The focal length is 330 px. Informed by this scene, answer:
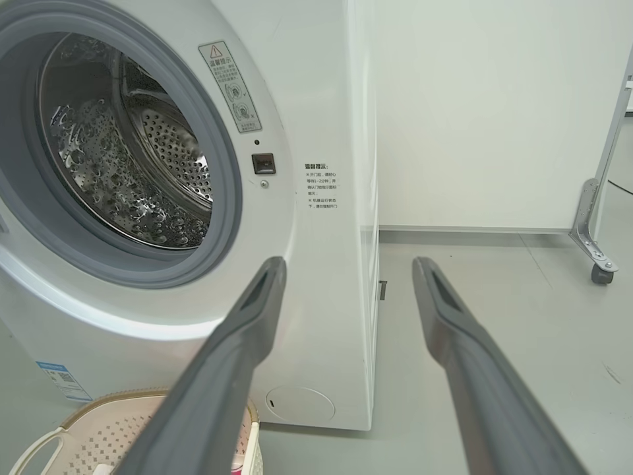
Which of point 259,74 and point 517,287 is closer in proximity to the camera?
point 259,74

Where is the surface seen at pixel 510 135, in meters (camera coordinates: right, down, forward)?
(0.490, -0.259, 0.800)

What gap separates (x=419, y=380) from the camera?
0.598 m

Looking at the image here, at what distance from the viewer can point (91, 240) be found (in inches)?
18.34

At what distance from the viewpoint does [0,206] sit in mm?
425

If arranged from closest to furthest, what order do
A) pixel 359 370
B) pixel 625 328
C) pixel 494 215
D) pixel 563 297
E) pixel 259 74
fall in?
pixel 259 74, pixel 359 370, pixel 625 328, pixel 563 297, pixel 494 215

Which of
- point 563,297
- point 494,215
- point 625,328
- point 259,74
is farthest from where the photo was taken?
point 494,215

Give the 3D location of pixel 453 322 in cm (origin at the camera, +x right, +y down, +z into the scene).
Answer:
(3.6, 2.2, 8.2)

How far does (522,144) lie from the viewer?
80.3 centimetres

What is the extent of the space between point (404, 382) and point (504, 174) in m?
0.614

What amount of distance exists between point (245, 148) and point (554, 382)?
2.203 ft

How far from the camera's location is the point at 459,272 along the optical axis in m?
0.888

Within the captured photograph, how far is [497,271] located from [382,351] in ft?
1.487

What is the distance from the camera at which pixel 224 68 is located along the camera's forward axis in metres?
0.297

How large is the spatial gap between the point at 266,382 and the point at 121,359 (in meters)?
0.230

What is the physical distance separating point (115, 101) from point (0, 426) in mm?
683

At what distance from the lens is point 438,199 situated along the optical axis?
0.916 m

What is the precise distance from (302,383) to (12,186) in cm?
45.1

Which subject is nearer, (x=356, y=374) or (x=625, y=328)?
(x=356, y=374)

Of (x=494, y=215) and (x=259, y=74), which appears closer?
(x=259, y=74)

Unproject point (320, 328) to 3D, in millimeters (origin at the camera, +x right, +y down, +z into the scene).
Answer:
(4, 114, 399)

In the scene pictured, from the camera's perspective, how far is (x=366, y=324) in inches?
15.67

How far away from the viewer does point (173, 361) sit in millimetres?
476
